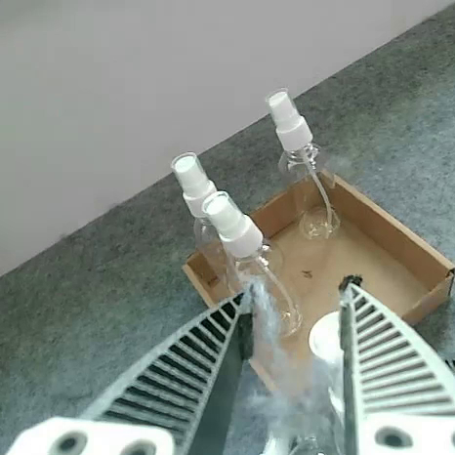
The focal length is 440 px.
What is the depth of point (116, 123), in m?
0.447
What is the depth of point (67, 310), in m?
0.429
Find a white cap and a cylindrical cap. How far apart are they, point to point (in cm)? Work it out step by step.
White cap: pixel (295, 134), depth ≈ 31.3 cm
Cylindrical cap: pixel (240, 234), depth ≈ 26.7 cm
Difference in the image plane ≈ 8.0 cm
Depth difference = 31.3 - 26.7 = 4.6 cm
Total distance = √(difference in the image plane² + depth difference²) = √(8.0² + 4.6²) = 9.2 cm
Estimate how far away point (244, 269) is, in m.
0.294
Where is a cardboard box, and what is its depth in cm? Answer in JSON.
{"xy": [409, 277], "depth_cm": 35.4}
